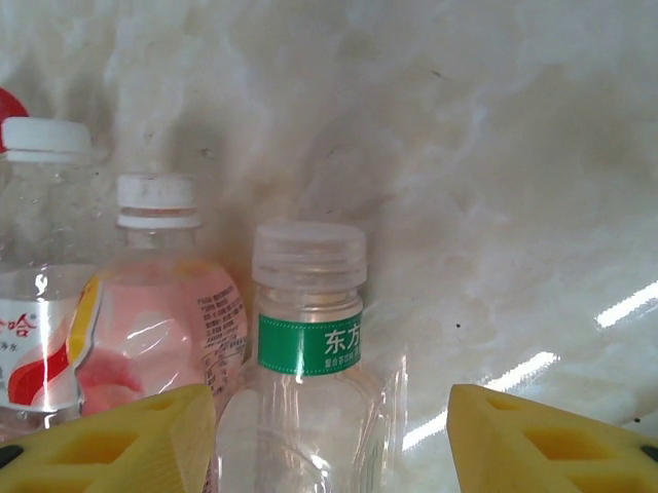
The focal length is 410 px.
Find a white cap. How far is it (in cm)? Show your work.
Position in the image: (319, 257)
Opposite edges: (253, 257), (365, 257)
Size in the image = 365 - 253 = 112 px
Real size ~ 3.8 cm
Distance = focal length * real size / size in the image = 410 * 3.8 / 112 = 13.9 cm
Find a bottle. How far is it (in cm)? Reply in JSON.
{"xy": [300, 428], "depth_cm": 19.4}
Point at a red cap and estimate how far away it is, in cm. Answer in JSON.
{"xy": [10, 105], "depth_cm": 19.0}
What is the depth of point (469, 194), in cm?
15.2
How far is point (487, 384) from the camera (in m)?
0.160
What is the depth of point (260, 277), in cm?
13.6
